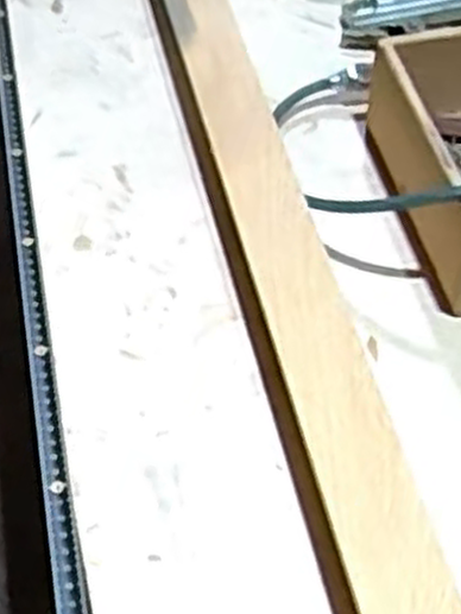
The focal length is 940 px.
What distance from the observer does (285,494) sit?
572 millimetres

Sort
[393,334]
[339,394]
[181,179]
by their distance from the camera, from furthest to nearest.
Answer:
1. [181,179]
2. [393,334]
3. [339,394]

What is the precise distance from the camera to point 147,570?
53.9cm

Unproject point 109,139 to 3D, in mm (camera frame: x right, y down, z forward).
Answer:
(-98, -137, 756)

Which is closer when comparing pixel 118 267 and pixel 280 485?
pixel 280 485

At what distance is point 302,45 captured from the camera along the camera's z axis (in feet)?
2.816

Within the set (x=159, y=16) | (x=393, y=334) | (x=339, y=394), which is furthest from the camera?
(x=159, y=16)

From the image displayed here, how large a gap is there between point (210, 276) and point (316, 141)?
0.173 metres

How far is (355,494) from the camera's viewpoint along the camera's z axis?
50.2 centimetres

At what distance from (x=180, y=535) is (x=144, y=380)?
111 millimetres

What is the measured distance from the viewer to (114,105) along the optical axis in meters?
0.784

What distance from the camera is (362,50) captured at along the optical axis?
823 mm

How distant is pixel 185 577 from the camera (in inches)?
21.09

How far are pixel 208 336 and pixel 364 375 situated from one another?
4.88 inches

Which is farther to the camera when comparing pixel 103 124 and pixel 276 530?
pixel 103 124

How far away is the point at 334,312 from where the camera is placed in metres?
0.591

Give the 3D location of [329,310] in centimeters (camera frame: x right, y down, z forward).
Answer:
(6.2, 0.2, 59.1)

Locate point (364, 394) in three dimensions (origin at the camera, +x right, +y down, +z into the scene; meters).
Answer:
(0.078, 0.051, 0.555)

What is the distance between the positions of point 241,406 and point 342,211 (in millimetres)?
156

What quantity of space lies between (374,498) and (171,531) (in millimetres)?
126

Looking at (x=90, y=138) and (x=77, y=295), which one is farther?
(x=90, y=138)

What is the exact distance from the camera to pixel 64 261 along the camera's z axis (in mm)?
680

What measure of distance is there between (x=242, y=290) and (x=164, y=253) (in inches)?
3.22
